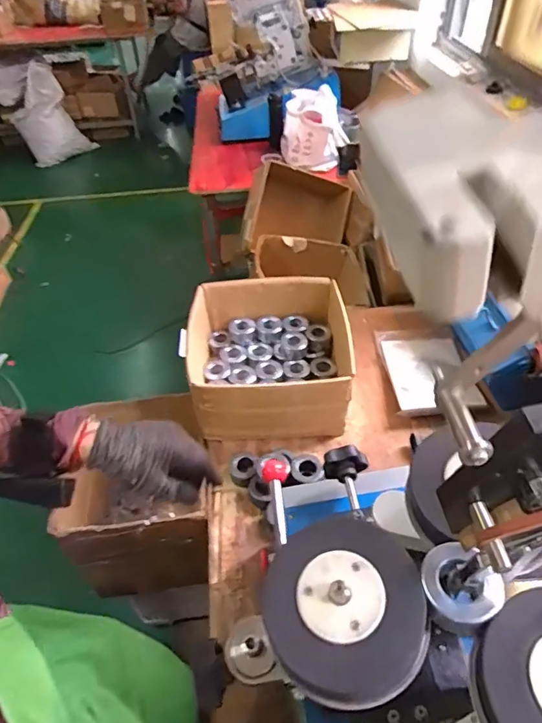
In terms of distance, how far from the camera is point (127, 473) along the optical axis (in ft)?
1.512

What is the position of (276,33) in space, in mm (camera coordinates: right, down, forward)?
(21, -1268, 1837)

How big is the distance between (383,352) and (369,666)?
2.844ft

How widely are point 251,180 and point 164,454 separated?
4.704 ft

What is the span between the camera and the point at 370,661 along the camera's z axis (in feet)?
1.164

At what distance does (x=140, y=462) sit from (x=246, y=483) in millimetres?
478

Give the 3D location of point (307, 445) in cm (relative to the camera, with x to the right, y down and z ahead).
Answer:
(7.6, 17.6, 99.2)

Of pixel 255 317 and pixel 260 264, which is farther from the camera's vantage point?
pixel 260 264

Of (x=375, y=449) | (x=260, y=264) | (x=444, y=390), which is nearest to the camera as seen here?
(x=444, y=390)

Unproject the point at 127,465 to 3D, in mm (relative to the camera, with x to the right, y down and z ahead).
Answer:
(-140, 101, 461)

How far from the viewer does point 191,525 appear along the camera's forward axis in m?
0.888

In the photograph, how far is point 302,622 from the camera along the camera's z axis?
1.264 feet

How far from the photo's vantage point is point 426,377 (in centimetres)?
104.7

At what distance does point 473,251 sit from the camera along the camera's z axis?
13.8 centimetres

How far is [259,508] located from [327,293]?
1.648 ft

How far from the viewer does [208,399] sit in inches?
35.93

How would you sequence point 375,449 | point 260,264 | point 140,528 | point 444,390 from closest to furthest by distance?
1. point 444,390
2. point 140,528
3. point 375,449
4. point 260,264

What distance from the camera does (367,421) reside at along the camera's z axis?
3.392 ft

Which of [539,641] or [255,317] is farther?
[255,317]

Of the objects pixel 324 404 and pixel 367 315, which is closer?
pixel 324 404

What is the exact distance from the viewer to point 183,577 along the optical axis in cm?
104.5

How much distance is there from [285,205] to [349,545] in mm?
1553

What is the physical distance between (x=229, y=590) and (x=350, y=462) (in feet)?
1.079
